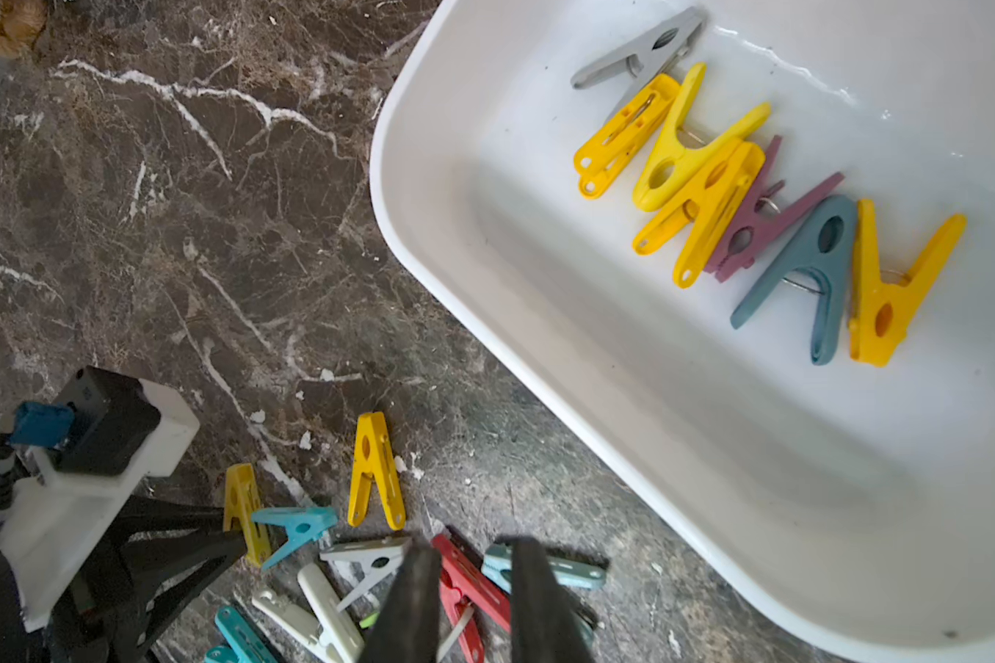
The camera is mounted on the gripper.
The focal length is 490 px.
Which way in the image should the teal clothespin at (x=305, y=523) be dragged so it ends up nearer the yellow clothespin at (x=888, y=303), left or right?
Right.

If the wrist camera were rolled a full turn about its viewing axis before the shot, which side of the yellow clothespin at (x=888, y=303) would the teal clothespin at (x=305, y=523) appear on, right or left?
Left.

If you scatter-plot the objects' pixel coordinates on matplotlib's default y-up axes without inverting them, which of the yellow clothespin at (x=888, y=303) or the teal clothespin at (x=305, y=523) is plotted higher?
The teal clothespin.

